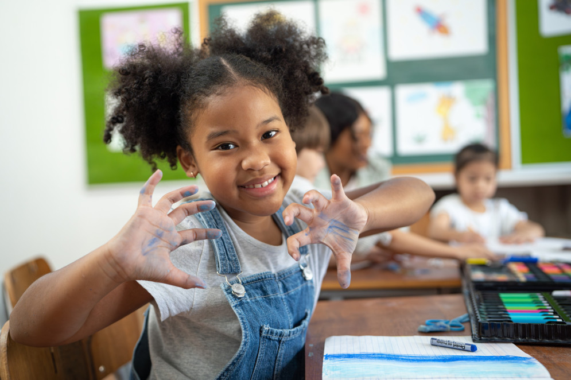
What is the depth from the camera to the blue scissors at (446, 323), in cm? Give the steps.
Edges: (417, 328), (469, 320)
Real size parallel to the image plane ≈ 9.2 cm
Apparent size = sqrt((469 - 417)^2 + (328 - 320)^2) = 53 px
Focal length ≈ 480 px
Distance from the camera = focal length * real size / apparent size = 480 * 9.2 / 53 = 83.3 cm
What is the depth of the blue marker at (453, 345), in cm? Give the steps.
Edges: (430, 340), (477, 348)
Real size parallel to the image plane ≈ 7.0 cm
Apparent size = sqrt((477 - 430)^2 + (348 - 340)^2) = 48 px
Distance from the camera = focal length * real size / apparent size = 480 * 7.0 / 48 = 70.0 cm
